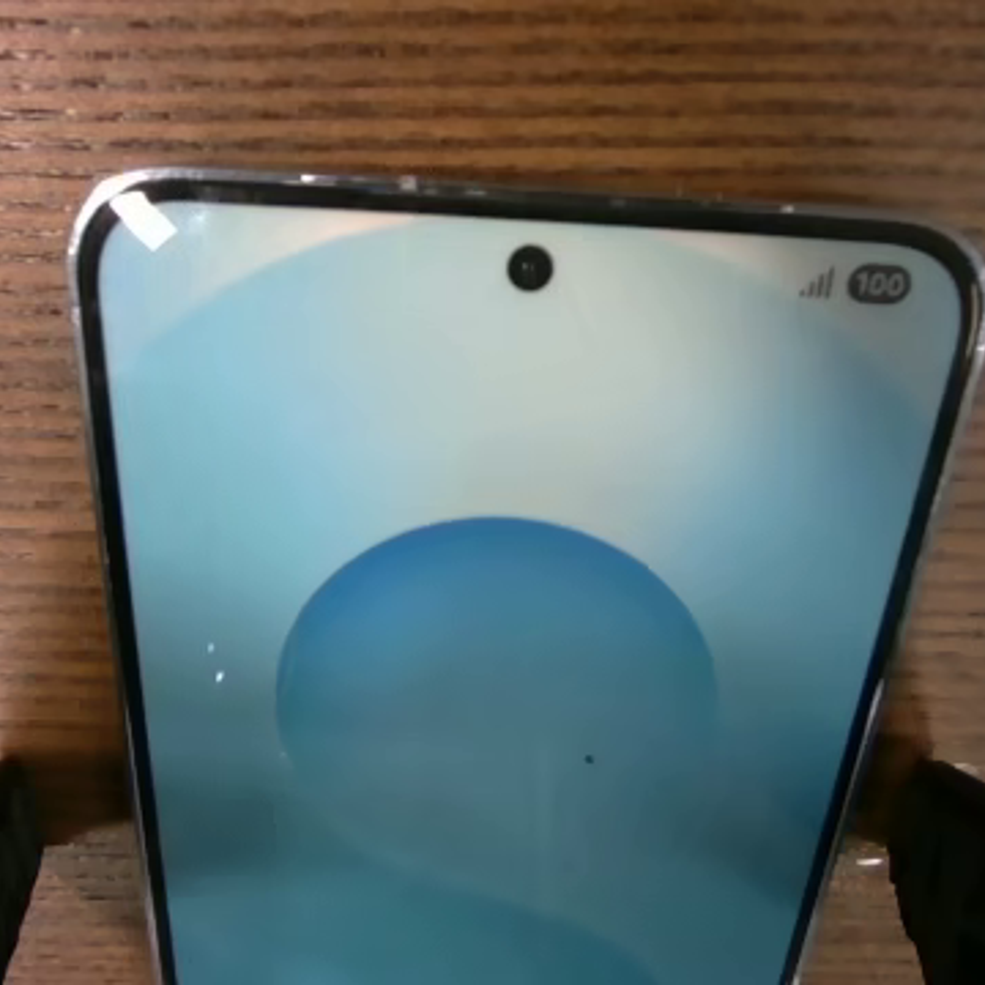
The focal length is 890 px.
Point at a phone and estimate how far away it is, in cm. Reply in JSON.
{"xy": [523, 433], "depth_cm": 7.3}
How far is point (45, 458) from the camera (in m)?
0.082
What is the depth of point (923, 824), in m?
0.090
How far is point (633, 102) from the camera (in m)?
0.070
